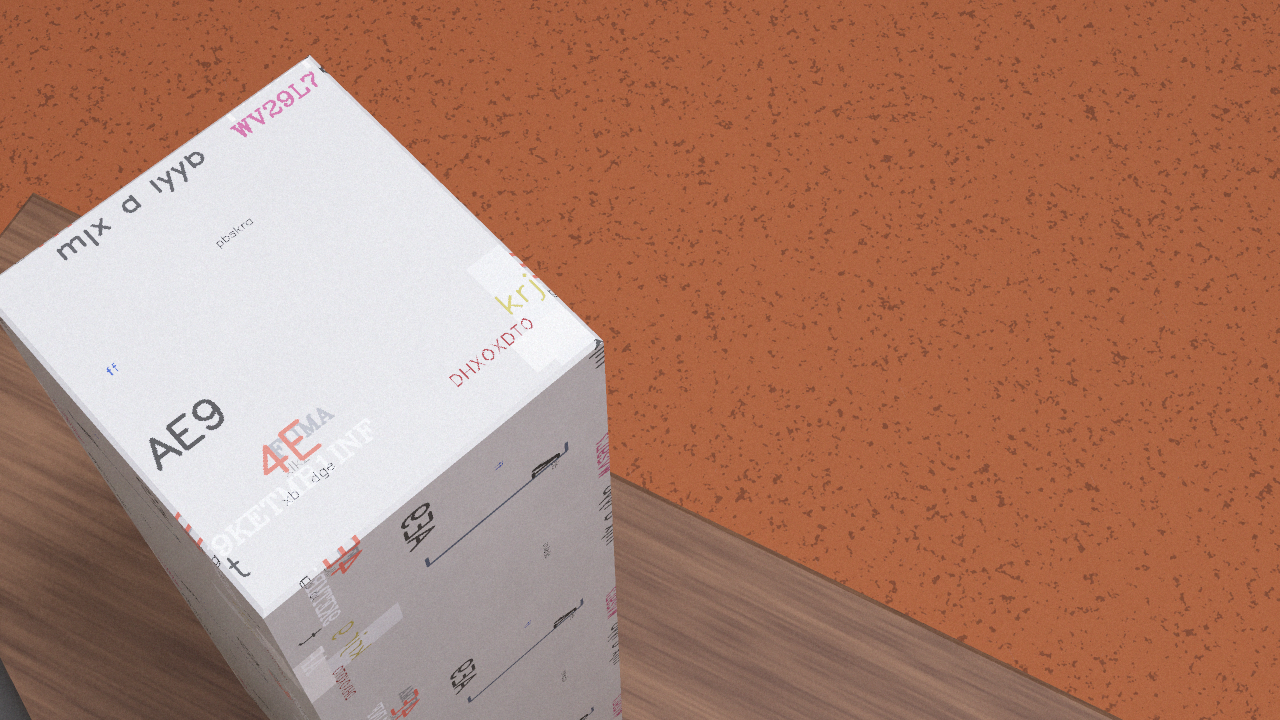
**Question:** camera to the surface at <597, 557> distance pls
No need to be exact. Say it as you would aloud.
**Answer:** Thirty-five centimetres.

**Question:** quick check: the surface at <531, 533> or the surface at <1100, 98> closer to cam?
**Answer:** The surface at <531, 533>.

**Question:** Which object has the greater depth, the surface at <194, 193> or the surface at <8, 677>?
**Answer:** The surface at <8, 677>.

